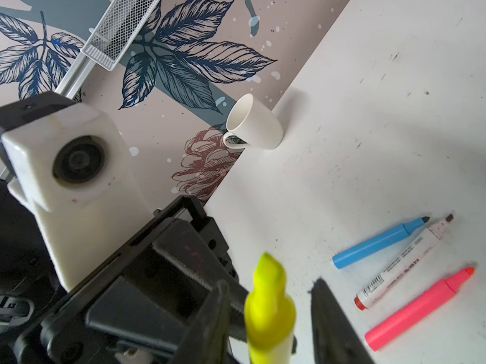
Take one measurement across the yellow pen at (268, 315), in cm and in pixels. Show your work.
Real size ~ 1.5 cm
Endpoints: (244, 315), (295, 315)
Apparent size = 295 - 244 = 51 px
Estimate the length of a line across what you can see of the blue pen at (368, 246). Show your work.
Real size ~ 11.7 cm
Endpoints: (334, 263), (429, 219)
Apparent size = sqrt((429 - 334)**2 + (263 - 219)**2) = 105 px
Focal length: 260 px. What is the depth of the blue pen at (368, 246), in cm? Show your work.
Depth = focal length * real size / apparent size = 260 * 11.7 / 105 = 29.0 cm
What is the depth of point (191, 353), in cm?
6.3
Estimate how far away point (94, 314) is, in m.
0.108
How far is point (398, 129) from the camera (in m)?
0.354
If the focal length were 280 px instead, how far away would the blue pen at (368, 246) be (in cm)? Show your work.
Depth = focal length * real size / apparent size = 280 * 11.7 / 105 = 31.2 cm
